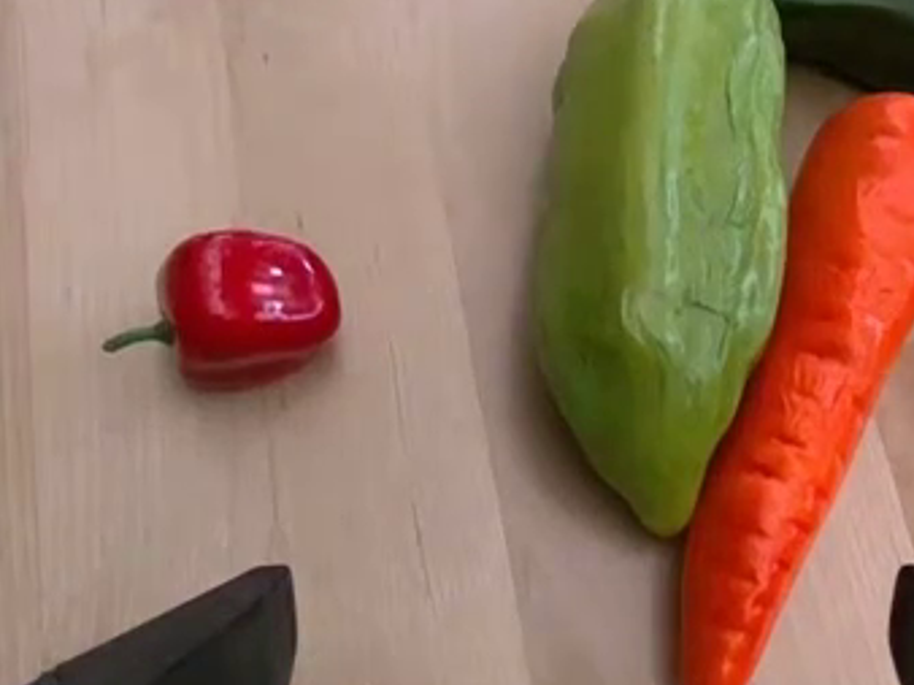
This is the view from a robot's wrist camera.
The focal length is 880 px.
**If the picture were mirrored vertically, on which side of the tiny red pepper located at column 247, row 301 would the carrot show up, left or right?**
right

**With the photo rotated by one half turn, is the tiny red pepper located at column 247, row 301 to the right or left of the carrot?**
right

